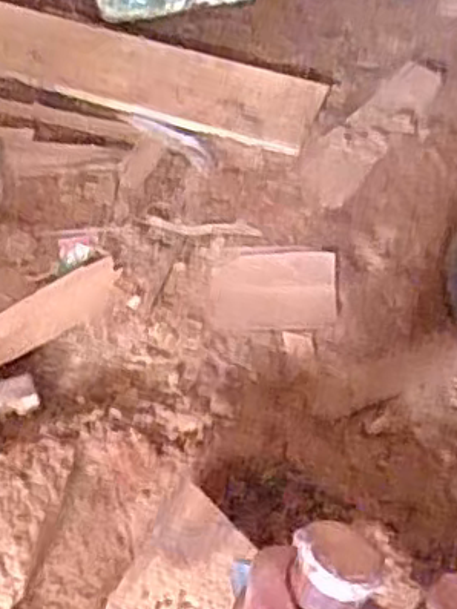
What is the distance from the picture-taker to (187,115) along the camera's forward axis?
885 mm

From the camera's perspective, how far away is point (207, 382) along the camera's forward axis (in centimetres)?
72.8

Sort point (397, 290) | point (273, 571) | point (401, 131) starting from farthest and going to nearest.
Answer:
point (401, 131)
point (397, 290)
point (273, 571)

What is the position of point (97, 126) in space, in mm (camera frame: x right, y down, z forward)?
(-129, -174, 878)

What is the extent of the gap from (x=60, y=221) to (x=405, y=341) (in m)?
0.323

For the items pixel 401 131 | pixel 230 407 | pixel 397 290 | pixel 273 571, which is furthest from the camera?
pixel 401 131

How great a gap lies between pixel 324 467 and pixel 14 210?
0.368 metres

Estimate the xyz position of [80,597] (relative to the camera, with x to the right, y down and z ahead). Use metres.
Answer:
(-0.106, 0.209, 0.643)

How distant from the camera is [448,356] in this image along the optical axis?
784 mm

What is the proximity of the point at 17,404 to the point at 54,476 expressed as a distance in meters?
0.086

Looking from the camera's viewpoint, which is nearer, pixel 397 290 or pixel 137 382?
pixel 137 382

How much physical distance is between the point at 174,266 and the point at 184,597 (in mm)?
313

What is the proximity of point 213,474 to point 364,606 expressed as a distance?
0.271 metres

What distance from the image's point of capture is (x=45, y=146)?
0.862m

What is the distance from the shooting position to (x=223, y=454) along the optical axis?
67.8 cm

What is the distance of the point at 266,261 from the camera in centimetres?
80.3

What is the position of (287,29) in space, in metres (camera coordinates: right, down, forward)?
(0.063, -0.300, 0.997)

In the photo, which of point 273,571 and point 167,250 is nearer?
point 273,571

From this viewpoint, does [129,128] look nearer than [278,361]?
No

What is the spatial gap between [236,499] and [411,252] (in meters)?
0.289

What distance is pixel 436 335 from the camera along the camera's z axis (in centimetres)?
79.0

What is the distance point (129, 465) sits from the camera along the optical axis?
676 millimetres

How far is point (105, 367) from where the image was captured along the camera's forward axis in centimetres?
73.9
